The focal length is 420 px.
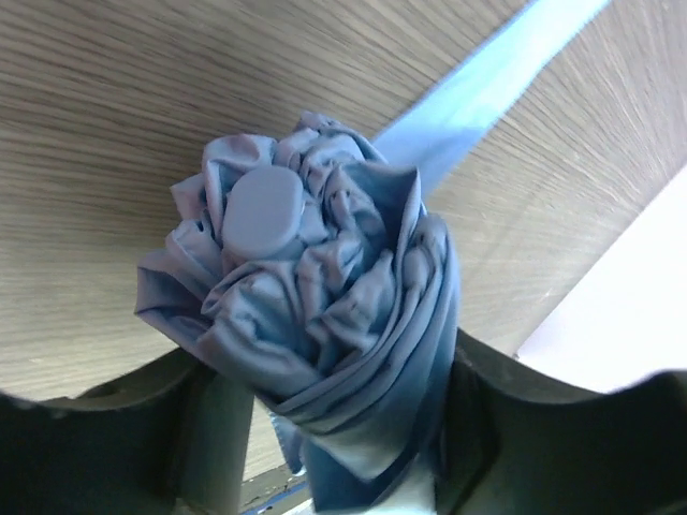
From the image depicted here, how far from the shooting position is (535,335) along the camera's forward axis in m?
0.68

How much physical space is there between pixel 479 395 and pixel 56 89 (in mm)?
101

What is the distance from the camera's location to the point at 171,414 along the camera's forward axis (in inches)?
2.75

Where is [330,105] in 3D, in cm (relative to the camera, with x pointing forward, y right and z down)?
(12.8, -0.4, -4.7)

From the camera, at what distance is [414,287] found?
8.1cm

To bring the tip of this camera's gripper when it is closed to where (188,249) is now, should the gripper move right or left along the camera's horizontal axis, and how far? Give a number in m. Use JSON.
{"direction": "left", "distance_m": 0.027}

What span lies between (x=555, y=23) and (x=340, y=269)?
161 millimetres

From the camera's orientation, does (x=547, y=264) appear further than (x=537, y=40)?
Yes

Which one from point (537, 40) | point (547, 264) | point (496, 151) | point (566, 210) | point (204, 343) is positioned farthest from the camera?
point (547, 264)

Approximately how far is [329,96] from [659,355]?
2.147 feet

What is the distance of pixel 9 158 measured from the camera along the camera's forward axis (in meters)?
0.09

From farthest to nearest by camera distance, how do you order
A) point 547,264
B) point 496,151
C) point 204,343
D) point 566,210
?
1. point 547,264
2. point 566,210
3. point 496,151
4. point 204,343

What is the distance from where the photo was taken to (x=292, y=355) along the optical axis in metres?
0.08

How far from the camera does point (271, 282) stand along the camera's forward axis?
0.08m

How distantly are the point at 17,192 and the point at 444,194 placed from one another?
6.56 inches

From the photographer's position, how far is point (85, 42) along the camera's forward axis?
0.267ft

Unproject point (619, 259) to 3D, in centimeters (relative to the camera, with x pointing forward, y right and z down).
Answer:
(60.4, 39.9, -0.1)

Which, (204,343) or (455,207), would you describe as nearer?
(204,343)

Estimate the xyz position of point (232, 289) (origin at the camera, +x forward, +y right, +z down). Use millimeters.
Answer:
(77, -20, 5)

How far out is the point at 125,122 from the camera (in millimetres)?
95

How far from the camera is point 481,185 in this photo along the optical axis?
0.729 feet

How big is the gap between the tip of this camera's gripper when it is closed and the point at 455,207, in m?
0.10

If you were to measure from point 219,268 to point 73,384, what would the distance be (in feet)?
0.30

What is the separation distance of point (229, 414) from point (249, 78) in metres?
0.09

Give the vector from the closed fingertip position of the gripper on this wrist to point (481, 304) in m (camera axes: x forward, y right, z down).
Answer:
(0.218, 0.123, 0.021)

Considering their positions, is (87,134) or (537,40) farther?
(537,40)

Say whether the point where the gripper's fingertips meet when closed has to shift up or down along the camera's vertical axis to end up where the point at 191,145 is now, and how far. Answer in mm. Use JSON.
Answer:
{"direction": "up", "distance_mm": 48}
